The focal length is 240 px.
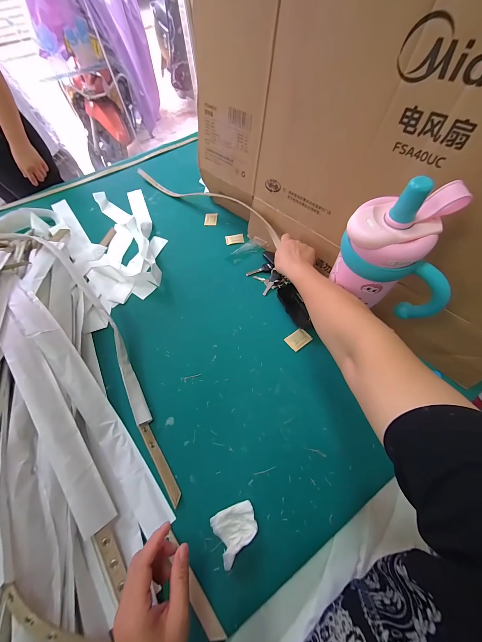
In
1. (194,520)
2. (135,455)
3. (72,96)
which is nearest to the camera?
(194,520)

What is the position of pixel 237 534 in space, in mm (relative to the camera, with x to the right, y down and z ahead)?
(-5, 311, 356)

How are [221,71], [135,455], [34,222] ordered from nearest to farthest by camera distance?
[135,455], [221,71], [34,222]

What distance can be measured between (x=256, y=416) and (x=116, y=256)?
558 millimetres

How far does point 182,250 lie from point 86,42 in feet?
6.21

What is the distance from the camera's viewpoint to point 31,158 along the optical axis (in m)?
0.89

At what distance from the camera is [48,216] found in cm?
75.1

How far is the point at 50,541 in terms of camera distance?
305 mm

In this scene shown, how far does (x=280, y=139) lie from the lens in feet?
1.58

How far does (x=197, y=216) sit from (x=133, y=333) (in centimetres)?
41.5

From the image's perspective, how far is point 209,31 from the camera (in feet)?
1.50

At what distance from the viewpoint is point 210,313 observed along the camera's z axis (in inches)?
22.02

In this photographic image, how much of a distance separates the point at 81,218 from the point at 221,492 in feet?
2.80

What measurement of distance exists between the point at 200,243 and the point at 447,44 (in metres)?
0.54

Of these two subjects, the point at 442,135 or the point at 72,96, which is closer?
the point at 442,135

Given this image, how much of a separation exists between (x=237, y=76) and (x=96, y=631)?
0.88 m

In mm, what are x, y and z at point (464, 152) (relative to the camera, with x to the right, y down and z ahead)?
(283, -213, 309)

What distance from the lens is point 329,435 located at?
41.3 centimetres

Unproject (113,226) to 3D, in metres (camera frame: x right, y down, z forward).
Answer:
(-0.385, -0.286, 0.735)

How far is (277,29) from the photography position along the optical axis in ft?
1.28

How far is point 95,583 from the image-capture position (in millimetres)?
310

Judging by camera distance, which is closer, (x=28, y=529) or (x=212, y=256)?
(x=28, y=529)

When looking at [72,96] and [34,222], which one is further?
[72,96]
